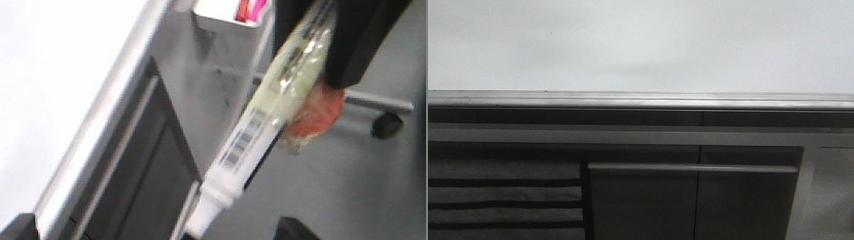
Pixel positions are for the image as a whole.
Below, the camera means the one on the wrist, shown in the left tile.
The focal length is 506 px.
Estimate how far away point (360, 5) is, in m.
0.159
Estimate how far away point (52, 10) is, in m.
0.385
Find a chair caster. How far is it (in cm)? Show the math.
Location: (384, 125)
Edges: (372, 136), (398, 117)
Span in the image = sqrt((398 - 372)**2 + (136 - 117)**2) = 32 px
Physical span ~ 7.4 cm
Depth = focal length * physical span / span in the image = 506 * 7.4 / 32 = 117.0 cm
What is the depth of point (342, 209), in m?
1.150
